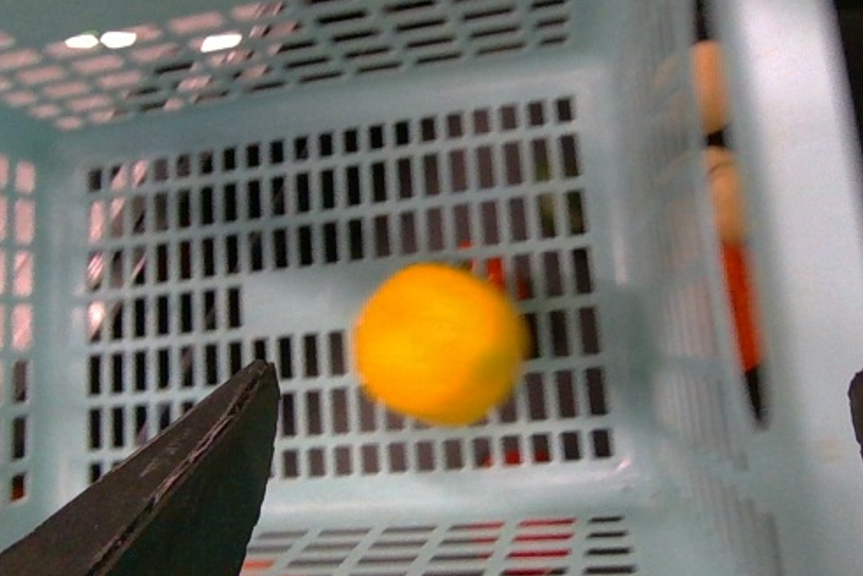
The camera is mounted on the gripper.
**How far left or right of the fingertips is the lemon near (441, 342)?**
33 millimeters left

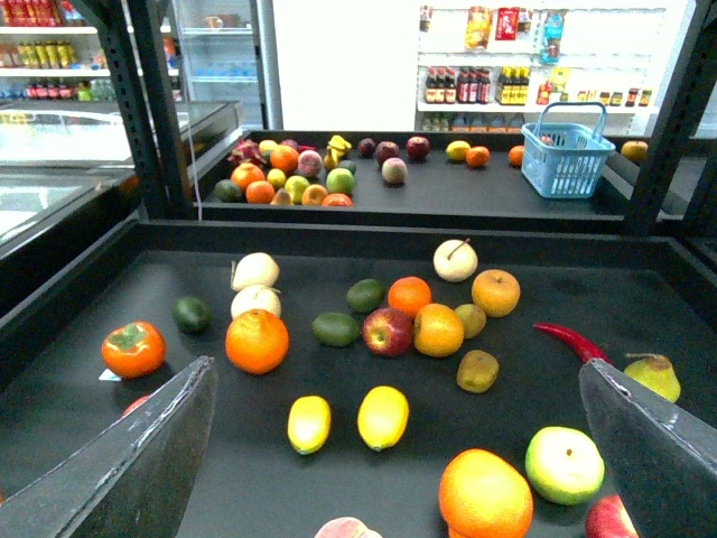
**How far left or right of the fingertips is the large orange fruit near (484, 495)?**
119 millimeters right

